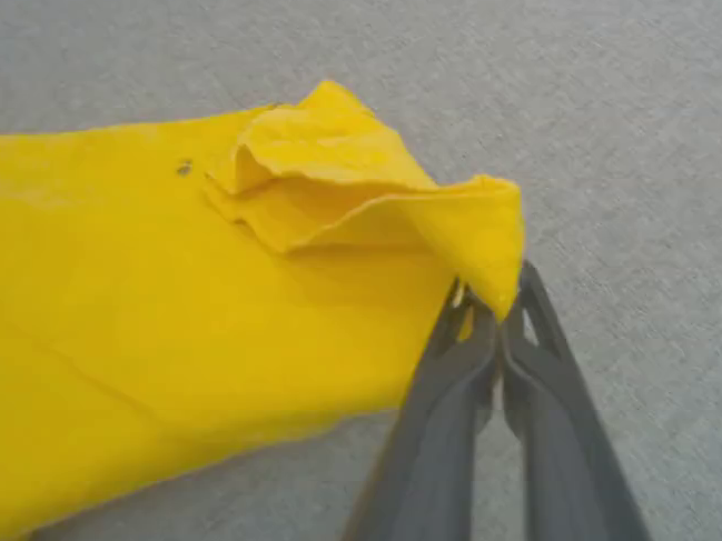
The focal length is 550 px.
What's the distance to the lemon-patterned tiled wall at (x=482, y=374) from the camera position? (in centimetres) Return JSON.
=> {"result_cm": null}
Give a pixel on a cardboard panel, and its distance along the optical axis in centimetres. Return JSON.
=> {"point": null, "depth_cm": null}
